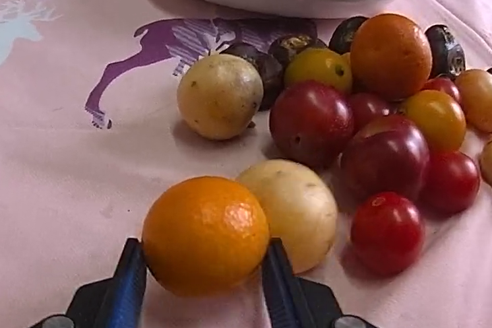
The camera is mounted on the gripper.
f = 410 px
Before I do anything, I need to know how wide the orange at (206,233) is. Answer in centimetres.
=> 3.5 centimetres
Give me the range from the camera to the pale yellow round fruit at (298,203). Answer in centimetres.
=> 13.2 centimetres
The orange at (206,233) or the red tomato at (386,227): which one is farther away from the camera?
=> The red tomato
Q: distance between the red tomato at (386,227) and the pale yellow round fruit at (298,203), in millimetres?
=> 34 millimetres
